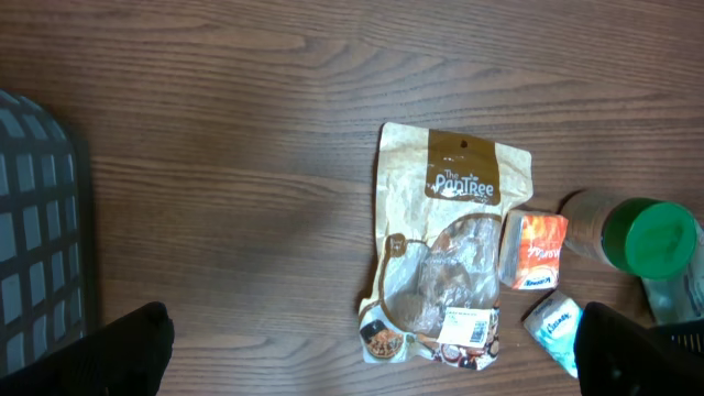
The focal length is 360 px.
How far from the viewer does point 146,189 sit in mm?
317

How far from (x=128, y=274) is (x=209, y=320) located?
0.085m

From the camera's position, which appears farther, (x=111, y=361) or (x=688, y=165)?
(x=688, y=165)

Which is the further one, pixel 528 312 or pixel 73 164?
pixel 528 312

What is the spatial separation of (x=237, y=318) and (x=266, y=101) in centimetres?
20.6

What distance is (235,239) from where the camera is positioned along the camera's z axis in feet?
1.090

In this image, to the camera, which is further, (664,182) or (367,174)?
(664,182)

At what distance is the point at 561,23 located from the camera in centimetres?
34.0

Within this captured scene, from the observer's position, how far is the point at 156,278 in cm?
32.9

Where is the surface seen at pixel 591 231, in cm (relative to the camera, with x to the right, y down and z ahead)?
(21.3, 2.9, 31.9)

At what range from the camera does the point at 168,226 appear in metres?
0.324

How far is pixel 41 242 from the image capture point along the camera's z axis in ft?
0.758

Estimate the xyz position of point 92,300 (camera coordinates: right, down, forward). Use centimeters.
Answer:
(-23.5, 9.2, 31.9)

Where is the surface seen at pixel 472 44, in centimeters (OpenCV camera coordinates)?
(11.1, -14.5, 33.3)

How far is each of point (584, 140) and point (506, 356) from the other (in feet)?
0.792

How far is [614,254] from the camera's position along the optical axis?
0.298m

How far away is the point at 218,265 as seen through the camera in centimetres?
33.4

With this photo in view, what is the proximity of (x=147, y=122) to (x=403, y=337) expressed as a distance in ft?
0.984

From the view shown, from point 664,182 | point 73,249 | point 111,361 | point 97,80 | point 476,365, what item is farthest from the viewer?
point 664,182

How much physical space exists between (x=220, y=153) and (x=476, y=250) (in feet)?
0.824

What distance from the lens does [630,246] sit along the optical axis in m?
0.287

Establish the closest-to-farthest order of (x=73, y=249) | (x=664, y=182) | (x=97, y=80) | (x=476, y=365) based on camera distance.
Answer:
(x=73, y=249) → (x=97, y=80) → (x=476, y=365) → (x=664, y=182)

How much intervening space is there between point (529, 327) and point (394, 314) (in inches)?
6.00
